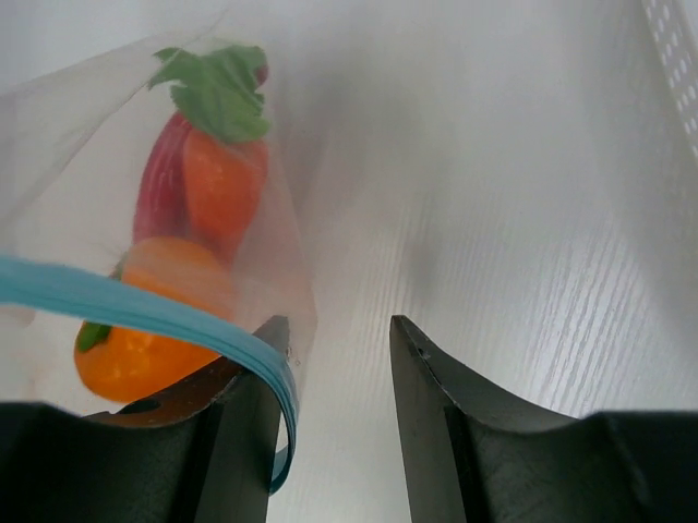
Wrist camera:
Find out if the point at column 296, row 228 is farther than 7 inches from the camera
yes

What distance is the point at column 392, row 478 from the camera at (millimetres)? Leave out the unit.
268

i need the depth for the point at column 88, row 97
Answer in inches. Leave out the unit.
12.0

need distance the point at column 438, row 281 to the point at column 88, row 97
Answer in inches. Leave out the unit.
11.0

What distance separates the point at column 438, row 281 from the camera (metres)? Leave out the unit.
0.246

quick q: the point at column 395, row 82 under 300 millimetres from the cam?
yes

